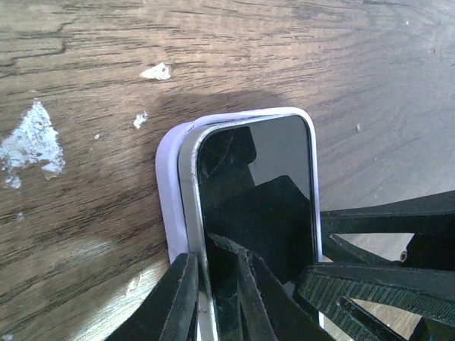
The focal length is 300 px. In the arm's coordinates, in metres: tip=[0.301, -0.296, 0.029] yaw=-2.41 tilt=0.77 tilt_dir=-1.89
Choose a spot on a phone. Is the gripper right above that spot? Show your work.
Phone: pixel (244, 185)
Where the gripper would land: (217, 269)
Error right in the picture ~ 0.015 m
Error up in the picture ~ 0.026 m
Picture right, in the arm's axes = (cos(yaw), sin(yaw)) = (cos(-2.41), sin(-2.41)) = (-0.744, -0.668)
Picture up, in the arm's axes = (-sin(yaw), cos(yaw)) = (0.668, -0.744)
Move = error right * picture right + error up * picture up = 0.015 * (-0.744, -0.668) + 0.026 * (0.668, -0.744) = (0.006, -0.029) m
Target = tip + move = (0.301, -0.296) + (0.006, -0.029) = (0.307, -0.325) m
Length of the move = sqrt(0.006**2 + (-0.029)**2) = 0.030 m
Lined up (within 0.02 m)? 0.030 >= 0.02, so no
